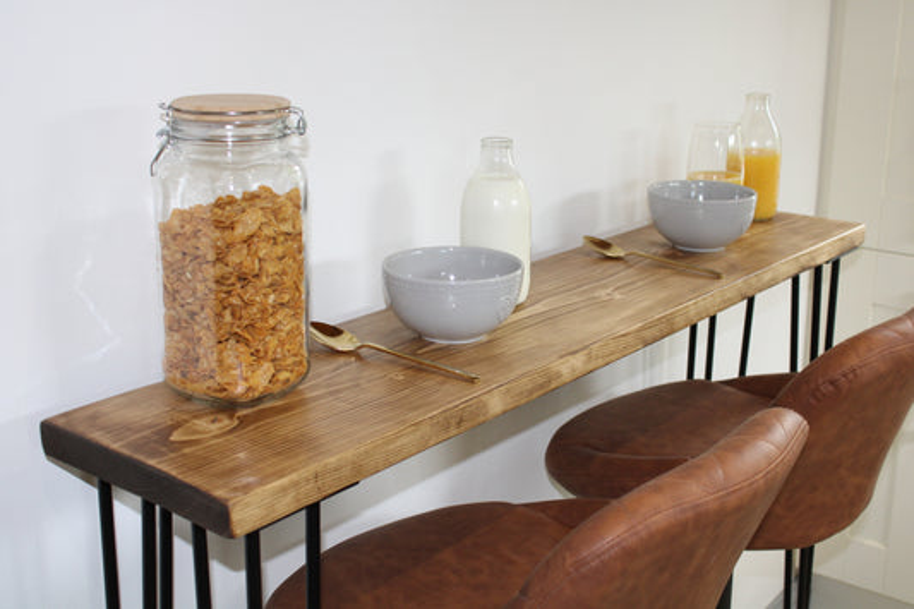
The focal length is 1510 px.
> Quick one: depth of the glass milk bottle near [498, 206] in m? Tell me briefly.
It's about 1.57m away.
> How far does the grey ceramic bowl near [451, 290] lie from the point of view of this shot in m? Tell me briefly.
About 1.43m.
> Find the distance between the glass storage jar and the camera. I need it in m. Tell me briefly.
I'd estimate 1.29m.
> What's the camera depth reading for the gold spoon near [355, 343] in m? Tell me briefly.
1.47m.
